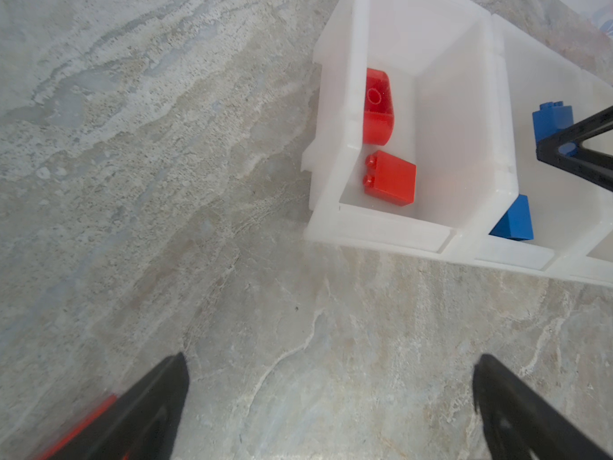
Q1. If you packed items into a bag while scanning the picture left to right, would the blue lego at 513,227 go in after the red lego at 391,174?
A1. Yes

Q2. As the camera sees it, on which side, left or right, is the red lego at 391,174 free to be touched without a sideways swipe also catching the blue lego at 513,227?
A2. Left

